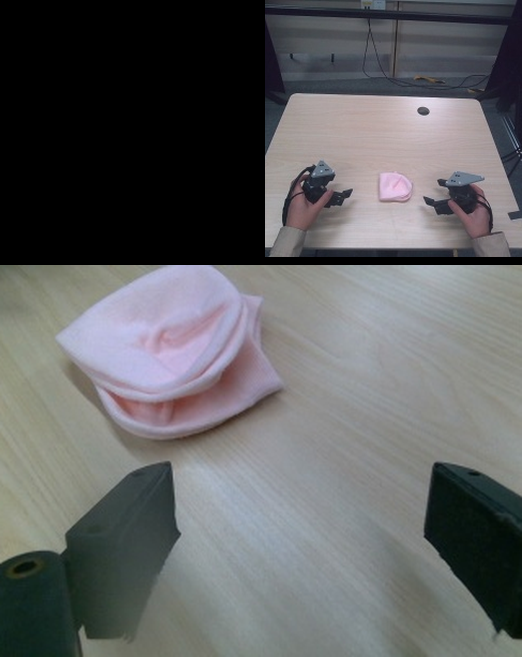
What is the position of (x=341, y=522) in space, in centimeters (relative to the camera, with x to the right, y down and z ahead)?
(2.9, 2.2, 12.5)

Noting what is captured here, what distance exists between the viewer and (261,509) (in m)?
0.130

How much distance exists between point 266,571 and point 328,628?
0.026 metres

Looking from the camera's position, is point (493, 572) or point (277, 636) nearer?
point (493, 572)

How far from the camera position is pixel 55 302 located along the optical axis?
0.737 ft

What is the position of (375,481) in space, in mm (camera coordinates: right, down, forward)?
(44, 8, 134)

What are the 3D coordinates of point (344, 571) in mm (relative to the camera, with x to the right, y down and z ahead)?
(28, 36, 115)

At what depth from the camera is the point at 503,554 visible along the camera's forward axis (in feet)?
0.224

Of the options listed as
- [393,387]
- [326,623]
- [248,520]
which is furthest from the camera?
[393,387]

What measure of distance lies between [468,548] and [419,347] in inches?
5.12

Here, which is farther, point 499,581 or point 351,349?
point 351,349

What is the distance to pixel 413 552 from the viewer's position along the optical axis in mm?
117

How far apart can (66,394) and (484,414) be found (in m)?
0.194

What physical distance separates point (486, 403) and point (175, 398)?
13.3 centimetres

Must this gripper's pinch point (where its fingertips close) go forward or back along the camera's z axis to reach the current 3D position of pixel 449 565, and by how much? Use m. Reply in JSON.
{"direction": "back", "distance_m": 0.026}

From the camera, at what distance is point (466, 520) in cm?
7.8

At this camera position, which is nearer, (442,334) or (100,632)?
(100,632)

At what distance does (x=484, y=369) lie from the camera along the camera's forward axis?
0.165m

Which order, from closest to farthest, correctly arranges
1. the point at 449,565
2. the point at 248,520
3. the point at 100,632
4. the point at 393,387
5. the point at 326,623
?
the point at 100,632
the point at 449,565
the point at 326,623
the point at 248,520
the point at 393,387

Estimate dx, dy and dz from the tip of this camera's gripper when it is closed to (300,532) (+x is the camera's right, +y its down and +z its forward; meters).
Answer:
(0.002, 0.016, 0.012)

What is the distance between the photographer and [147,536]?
7.5 cm

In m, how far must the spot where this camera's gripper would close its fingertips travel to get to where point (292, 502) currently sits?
0.020

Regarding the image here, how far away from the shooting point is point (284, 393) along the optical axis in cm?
16.4

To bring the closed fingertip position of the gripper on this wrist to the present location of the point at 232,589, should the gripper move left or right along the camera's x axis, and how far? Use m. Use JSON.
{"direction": "left", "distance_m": 0.021}

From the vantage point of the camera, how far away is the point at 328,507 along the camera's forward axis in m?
0.129

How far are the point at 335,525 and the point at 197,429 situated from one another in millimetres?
67

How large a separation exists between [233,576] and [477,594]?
70 mm
